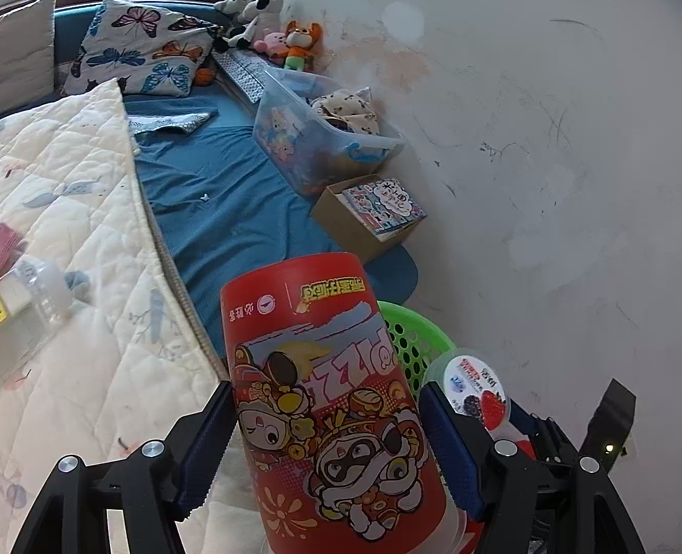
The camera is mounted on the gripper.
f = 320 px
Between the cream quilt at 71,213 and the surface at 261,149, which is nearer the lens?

That would be the cream quilt at 71,213.

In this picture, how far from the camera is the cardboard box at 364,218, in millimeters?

I'd say 848 mm.

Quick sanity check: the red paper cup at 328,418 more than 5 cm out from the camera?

Yes.

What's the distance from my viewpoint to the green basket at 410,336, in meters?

It's roughly 0.431 m from the lens.

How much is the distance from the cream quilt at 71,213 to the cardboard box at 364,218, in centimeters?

Somewhere around 71.1 cm.

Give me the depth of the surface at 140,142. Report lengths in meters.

About 0.735 m.

